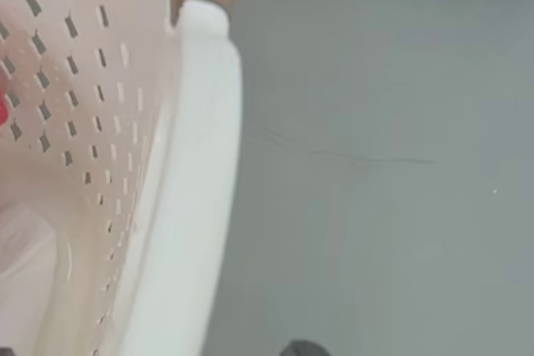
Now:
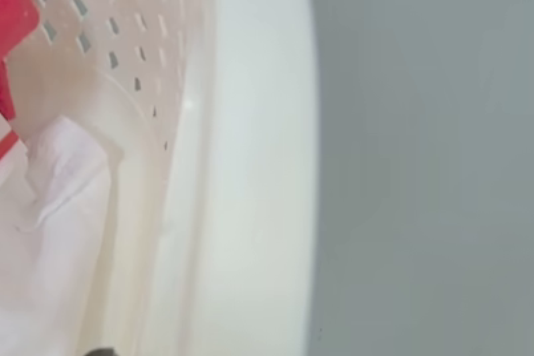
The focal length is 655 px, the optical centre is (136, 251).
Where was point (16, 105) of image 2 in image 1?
out of view
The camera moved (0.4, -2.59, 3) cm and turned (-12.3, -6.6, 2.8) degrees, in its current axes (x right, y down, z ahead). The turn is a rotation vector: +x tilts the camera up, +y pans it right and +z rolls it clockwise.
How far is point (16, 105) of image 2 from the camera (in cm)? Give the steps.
In image 1: out of view, so can't triangulate
Depth ≈ 19.4 cm
